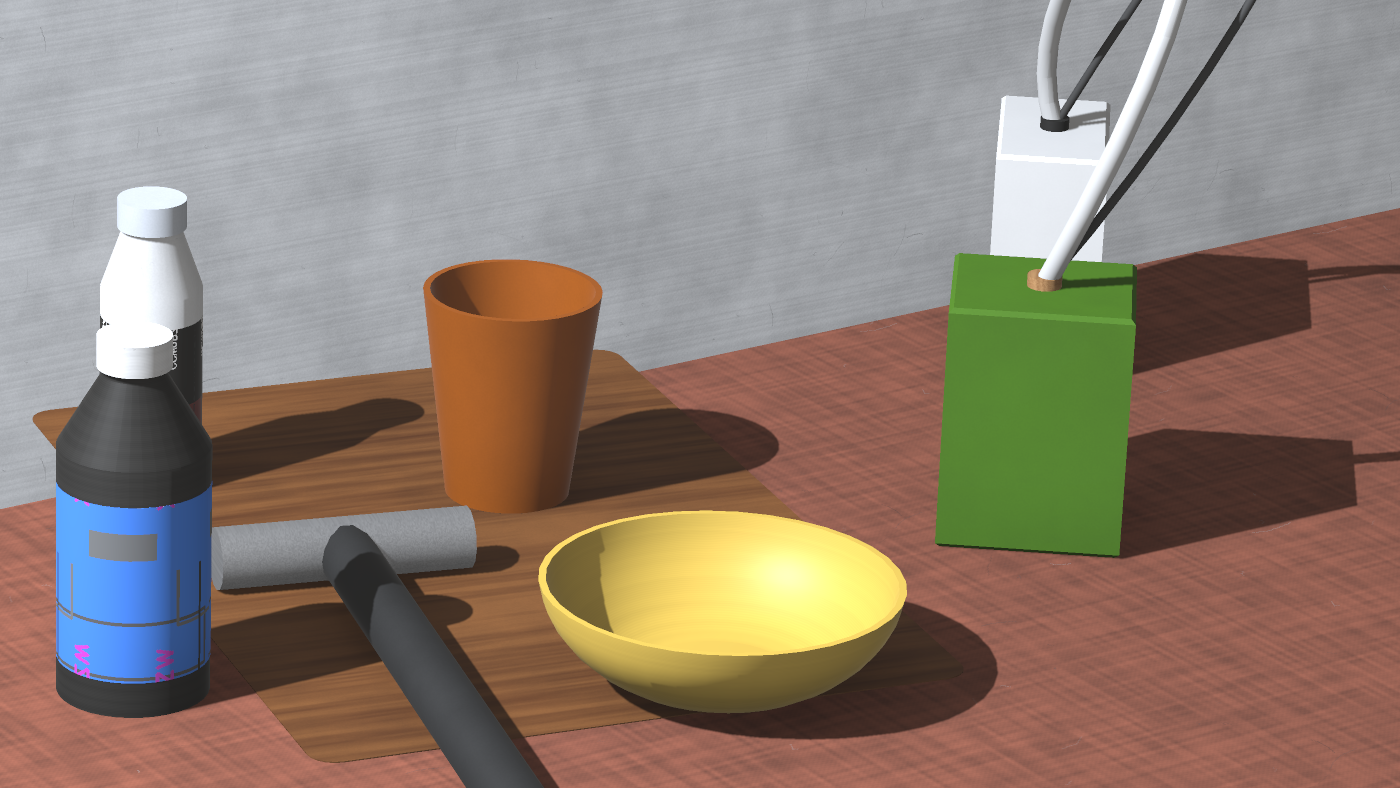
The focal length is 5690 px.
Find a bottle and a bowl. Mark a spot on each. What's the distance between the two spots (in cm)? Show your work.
Bottle: pixel (133, 536), depth ≈ 223.6 cm
Bowl: pixel (721, 607), depth ≈ 236.5 cm
Offset in the image plane ≈ 23.4 cm
Depth offset = 236.5 - 223.6 = 12.9 cm
Distance = √(offset in the image plane² + depth offset²) = √(23.4² + 12.9²) = 26.7 cm
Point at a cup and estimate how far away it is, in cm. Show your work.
Position in the image: (510, 378)
Opposite edges: (476, 509), (517, 260)
Apparent size = √((517 - 476)² + (509 - 260)²) = 252 px
True size ≈ 11.4 cm
Distance from the camera = focal length · true size / apparent size = 5690 · 11.4 / 252 = 257.4 cm
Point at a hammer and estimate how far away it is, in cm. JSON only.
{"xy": [388, 614], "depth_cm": 231.1}
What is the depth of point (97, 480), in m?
2.230
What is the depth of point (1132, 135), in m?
2.405
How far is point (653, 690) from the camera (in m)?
2.261
